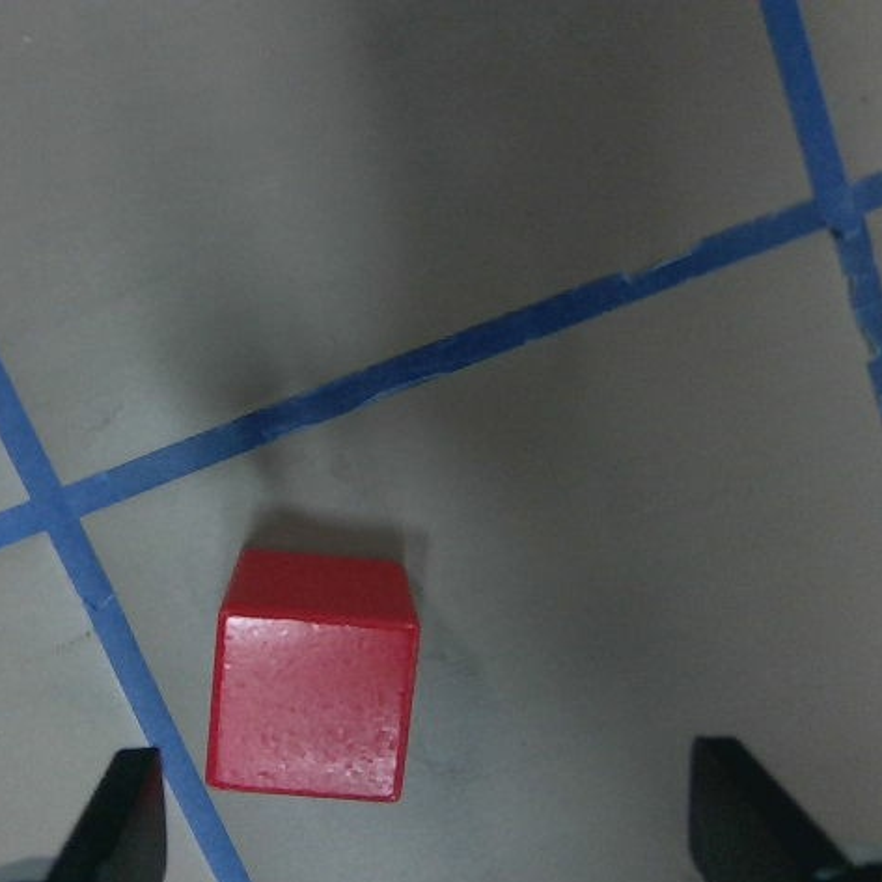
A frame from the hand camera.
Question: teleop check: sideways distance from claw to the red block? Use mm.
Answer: 21 left

